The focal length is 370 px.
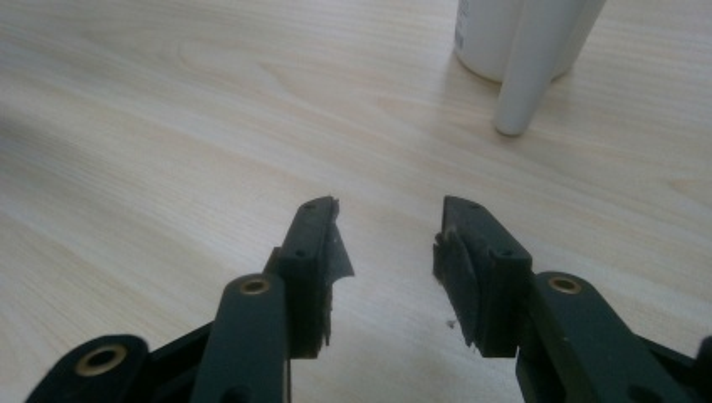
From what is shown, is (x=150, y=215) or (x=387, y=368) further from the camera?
(x=150, y=215)

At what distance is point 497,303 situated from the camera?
74 mm

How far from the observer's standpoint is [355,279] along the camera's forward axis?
0.15m

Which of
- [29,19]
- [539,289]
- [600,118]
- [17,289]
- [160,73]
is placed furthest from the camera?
[29,19]

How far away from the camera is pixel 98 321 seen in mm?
156

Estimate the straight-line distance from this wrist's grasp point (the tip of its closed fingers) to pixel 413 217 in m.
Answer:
0.06

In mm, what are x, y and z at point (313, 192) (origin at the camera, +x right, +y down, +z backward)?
(-21, -4, -182)

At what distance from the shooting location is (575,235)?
15.6cm

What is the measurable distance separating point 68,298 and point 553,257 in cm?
21.3

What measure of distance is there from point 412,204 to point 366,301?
51 millimetres

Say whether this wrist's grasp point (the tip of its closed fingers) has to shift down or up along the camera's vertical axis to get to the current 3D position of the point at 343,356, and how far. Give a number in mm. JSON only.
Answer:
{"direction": "down", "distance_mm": 53}

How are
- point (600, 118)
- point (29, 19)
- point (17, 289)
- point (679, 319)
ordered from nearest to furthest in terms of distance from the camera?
point (679, 319)
point (17, 289)
point (600, 118)
point (29, 19)

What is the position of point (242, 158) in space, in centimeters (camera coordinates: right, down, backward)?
(-6.1, -2.3, -19.8)

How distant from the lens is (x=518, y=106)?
169 millimetres

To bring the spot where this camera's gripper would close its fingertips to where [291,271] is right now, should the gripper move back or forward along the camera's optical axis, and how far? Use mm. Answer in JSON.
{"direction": "back", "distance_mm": 40}

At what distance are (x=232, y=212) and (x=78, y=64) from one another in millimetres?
192

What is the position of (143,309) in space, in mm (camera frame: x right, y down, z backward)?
(-92, 47, -157)

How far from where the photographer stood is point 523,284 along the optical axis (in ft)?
0.24

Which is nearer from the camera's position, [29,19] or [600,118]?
[600,118]

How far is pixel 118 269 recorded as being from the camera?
169 mm

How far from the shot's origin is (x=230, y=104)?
0.22 meters

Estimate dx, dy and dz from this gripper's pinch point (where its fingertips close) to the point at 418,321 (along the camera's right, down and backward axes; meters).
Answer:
(0.016, 0.041, -0.031)

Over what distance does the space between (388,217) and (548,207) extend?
7.2 cm

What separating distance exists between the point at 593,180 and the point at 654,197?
0.03 m

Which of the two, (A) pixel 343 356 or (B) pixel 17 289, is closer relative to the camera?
(A) pixel 343 356

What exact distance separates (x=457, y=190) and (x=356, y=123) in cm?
6.8

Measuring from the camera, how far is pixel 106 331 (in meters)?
0.15
